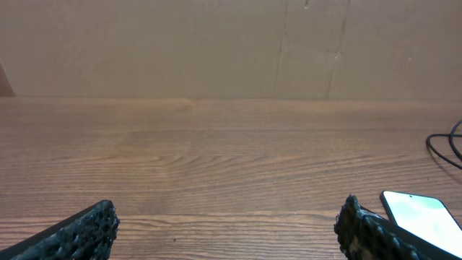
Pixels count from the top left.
Operator: How far sideways, vertically and forward or back is the phone at (417, 212) from the tool tip? [metres] No need to be exact. Answer in a sentence.
Robot: For the tool tip to get to the phone at (417, 212), move it 0.24 m to the right, 0.16 m down and 0.15 m forward.
